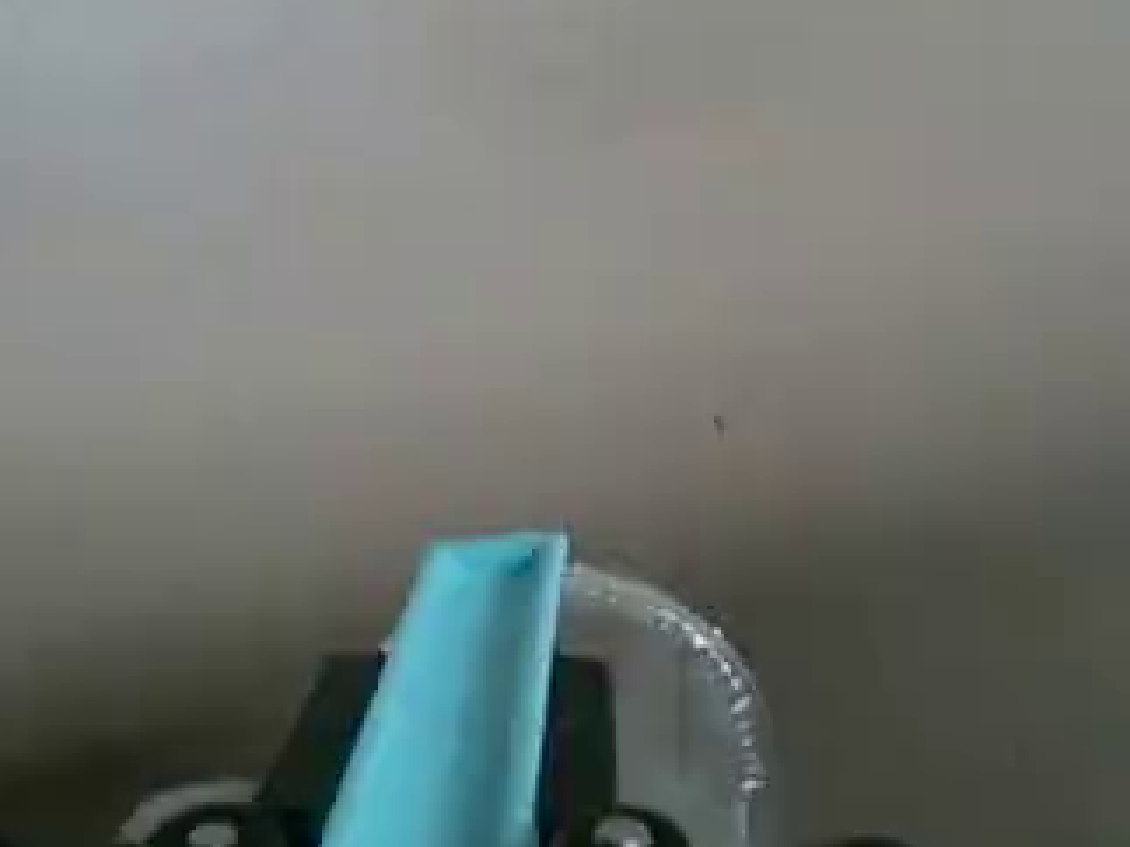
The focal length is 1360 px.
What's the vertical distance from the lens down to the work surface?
0.416m
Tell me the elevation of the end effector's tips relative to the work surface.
0.262m
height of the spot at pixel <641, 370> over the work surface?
0.000m
